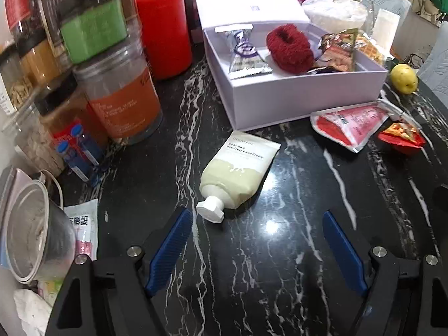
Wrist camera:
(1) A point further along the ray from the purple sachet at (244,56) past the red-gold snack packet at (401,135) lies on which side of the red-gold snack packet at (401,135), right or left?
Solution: right
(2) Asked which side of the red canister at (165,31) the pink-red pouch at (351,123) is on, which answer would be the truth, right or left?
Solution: right
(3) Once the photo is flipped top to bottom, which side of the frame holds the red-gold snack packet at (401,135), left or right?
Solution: right
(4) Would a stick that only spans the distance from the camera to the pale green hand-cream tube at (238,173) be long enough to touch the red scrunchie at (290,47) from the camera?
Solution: no
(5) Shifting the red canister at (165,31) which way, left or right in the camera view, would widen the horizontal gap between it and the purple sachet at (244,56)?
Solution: left
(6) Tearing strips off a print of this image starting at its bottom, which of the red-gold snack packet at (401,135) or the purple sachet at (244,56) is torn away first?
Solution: the red-gold snack packet
